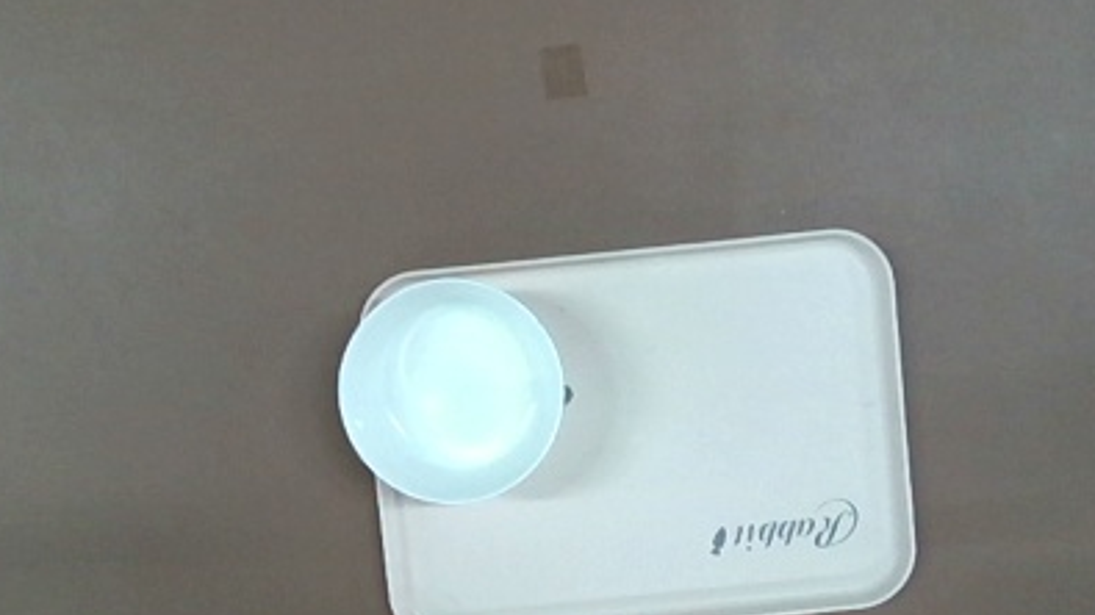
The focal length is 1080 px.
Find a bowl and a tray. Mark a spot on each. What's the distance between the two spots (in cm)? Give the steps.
Bowl: pixel (450, 391), depth ≈ 60.7 cm
Tray: pixel (760, 397), depth ≈ 62.2 cm
Offset in the image plane ≈ 17.8 cm
Depth offset = 62.2 - 60.7 = 1.5 cm
Distance = sqrt(offset in the image plane^2 + depth offset^2) = sqrt(17.8^2 + 1.5^2) = 17.9 cm
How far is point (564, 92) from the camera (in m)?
0.614
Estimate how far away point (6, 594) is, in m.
0.632
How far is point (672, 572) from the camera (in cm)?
62.8
